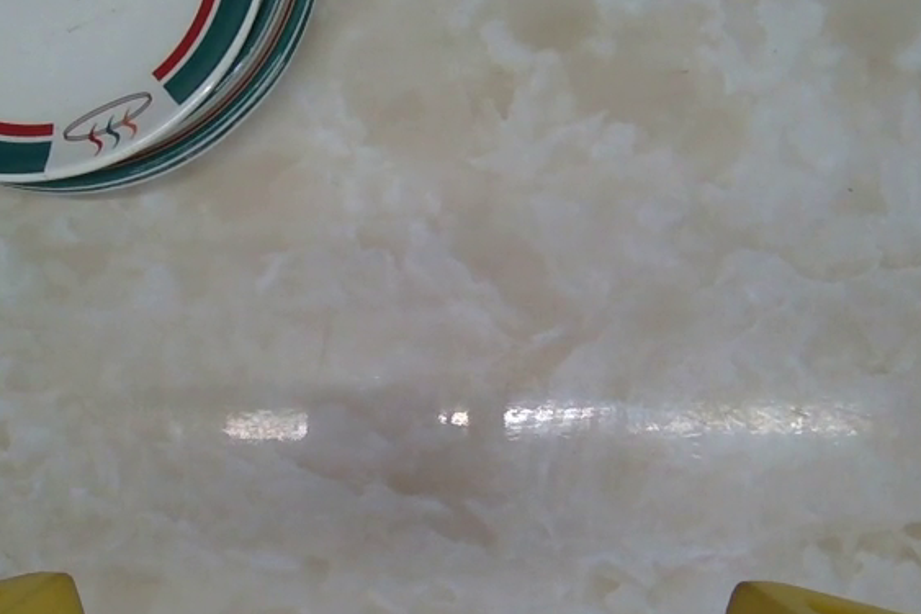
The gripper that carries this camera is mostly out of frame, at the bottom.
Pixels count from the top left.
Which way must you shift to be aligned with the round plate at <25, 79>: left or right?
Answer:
left
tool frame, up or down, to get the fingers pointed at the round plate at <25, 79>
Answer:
up
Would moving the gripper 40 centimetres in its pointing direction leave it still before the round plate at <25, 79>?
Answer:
no
